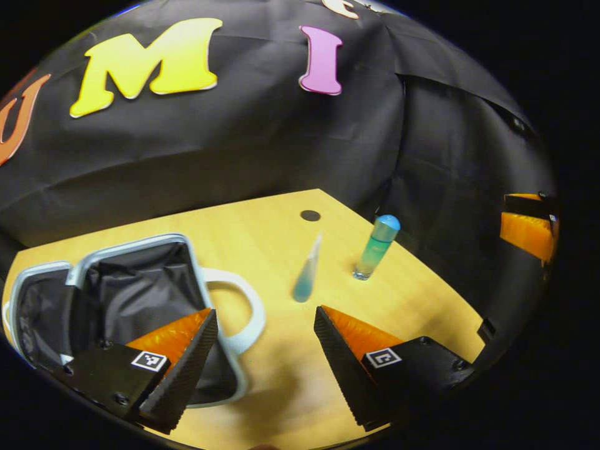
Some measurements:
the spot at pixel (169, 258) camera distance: 28 centimetres
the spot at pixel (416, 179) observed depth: 70 centimetres
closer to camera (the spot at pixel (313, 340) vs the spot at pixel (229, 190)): The spot at pixel (313, 340)
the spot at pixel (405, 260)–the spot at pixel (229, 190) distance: 49 centimetres
